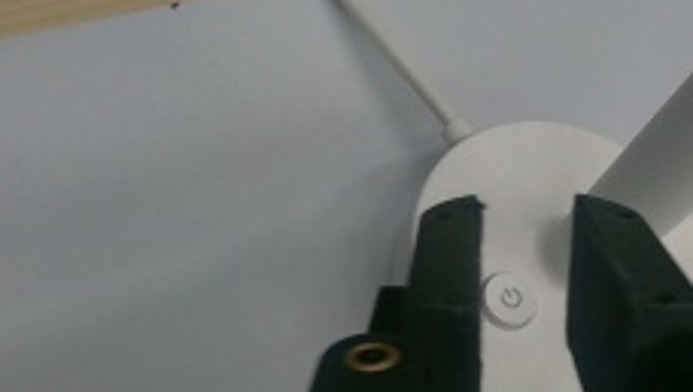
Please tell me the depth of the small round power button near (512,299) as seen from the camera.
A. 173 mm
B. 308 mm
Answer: A. 173 mm
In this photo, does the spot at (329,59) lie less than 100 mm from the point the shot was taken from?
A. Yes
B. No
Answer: B. No
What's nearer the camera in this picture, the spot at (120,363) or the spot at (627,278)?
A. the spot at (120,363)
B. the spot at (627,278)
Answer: B. the spot at (627,278)
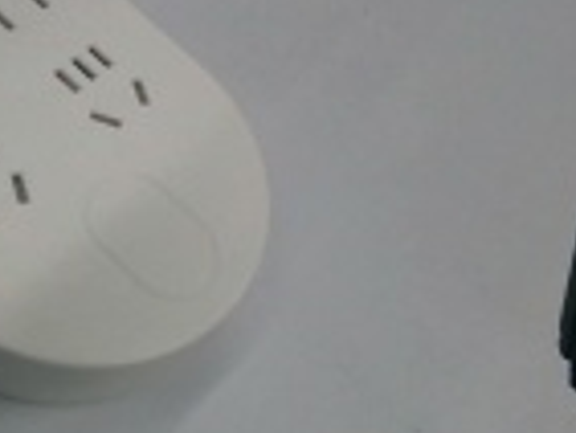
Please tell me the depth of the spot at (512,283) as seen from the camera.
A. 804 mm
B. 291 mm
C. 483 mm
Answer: B. 291 mm
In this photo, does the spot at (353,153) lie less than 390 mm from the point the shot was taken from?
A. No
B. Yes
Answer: B. Yes
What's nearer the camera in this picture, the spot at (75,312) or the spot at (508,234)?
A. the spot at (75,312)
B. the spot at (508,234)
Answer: A. the spot at (75,312)
